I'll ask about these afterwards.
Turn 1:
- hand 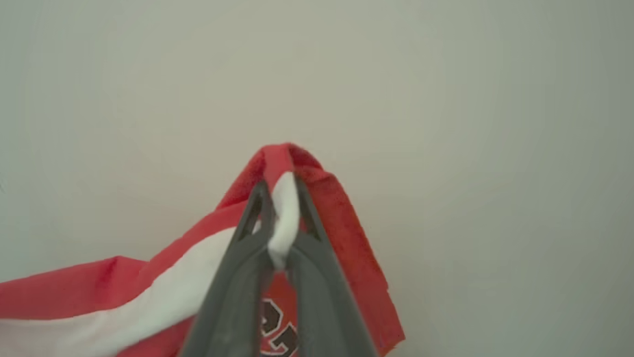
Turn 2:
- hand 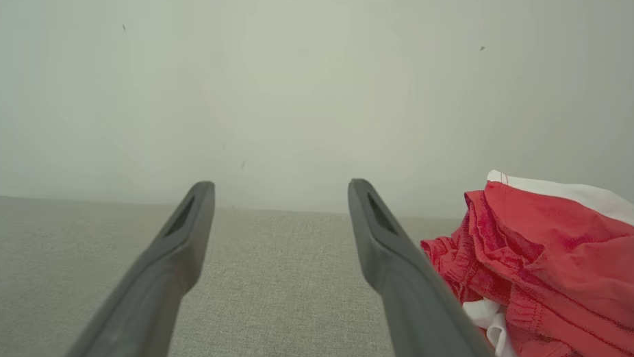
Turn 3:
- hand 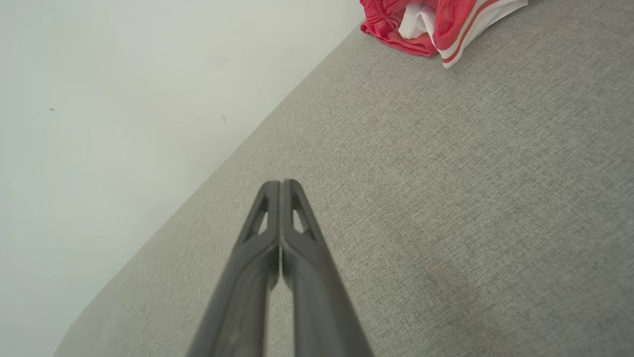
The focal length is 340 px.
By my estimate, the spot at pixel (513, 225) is 169 millimetres from the camera.
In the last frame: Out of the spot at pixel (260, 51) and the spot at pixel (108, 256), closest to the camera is the spot at pixel (260, 51).
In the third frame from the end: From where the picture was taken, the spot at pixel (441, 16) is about 223 millimetres away.
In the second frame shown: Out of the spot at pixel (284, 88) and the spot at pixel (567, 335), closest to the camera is the spot at pixel (567, 335).
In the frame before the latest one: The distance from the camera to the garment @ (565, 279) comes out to 210 millimetres.
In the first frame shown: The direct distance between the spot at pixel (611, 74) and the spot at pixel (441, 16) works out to 116 millimetres.
